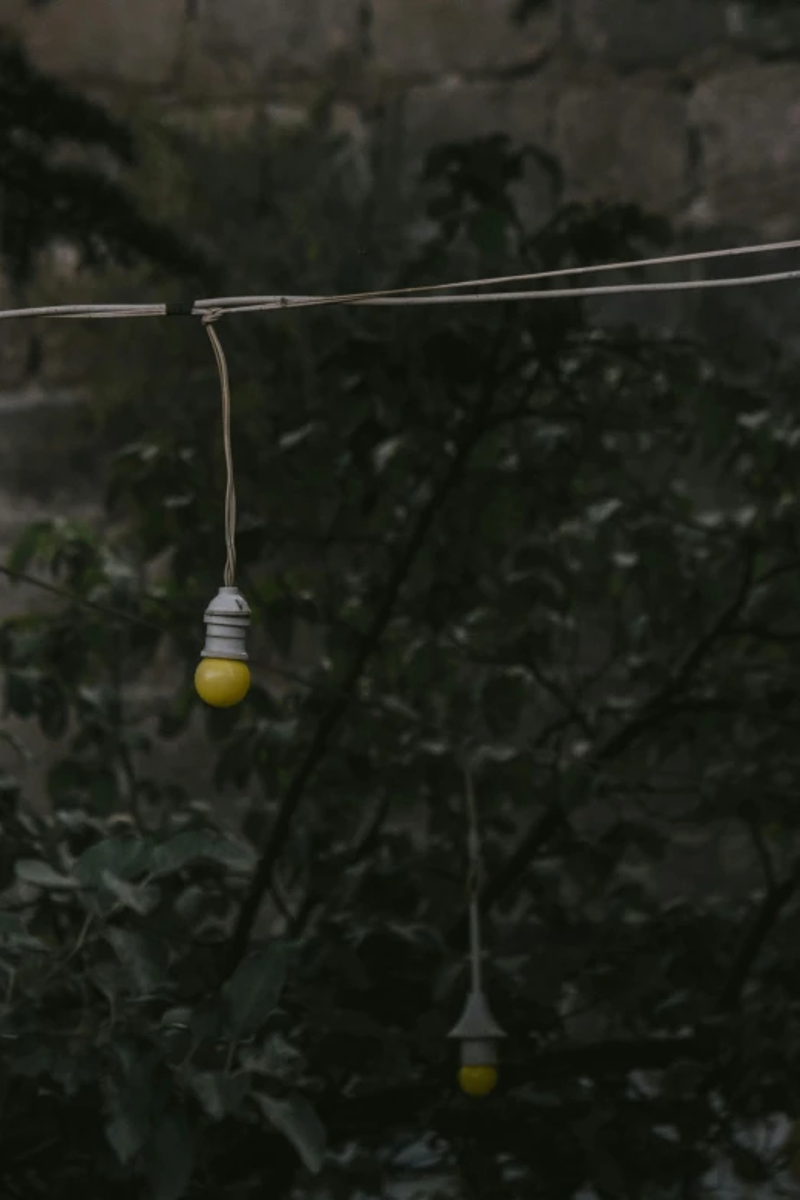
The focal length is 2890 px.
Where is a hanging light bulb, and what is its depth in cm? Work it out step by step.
Pixel: (229, 601)
Opposite edges: (216, 313), (226, 705)
Apparent size = √((226 - 216)² + (705 - 313)²) = 392 px
Actual size ≈ 31.8 cm
Depth = focal length × actual size / apparent size = 2890 × 31.8 / 392 = 234.4 cm
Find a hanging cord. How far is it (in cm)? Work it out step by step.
Pixel: (227, 445)
Opposite edges: (215, 310), (233, 583)
Apparent size = √((233 - 215)² + (583 - 310)²) = 274 px
Actual size ≈ 21.5 cm
Depth = focal length × actual size / apparent size = 2890 × 21.5 / 274 = 226.8 cm
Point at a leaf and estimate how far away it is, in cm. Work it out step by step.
Pixel: (131, 1104)
Opposite edges: (124, 1163), (127, 1047)
Apparent size = √((127 - 124)² + (1163 - 1047)²) = 116 px
Actual size ≈ 10.0 cm
Depth = focal length × actual size / apparent size = 2890 × 10.0 / 116 = 249.1 cm
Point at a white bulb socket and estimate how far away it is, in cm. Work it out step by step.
Pixel: (227, 626)
Opposite edges: (224, 658), (230, 587)
Apparent size = √((230 - 224)² + (658 - 587)²) = 71 px
Actual size ≈ 5.7 cm
Depth = focal length × actual size / apparent size = 2890 × 5.7 / 71 = 232.0 cm
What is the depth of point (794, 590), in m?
3.467
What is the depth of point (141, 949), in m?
2.576
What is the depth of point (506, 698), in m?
3.477
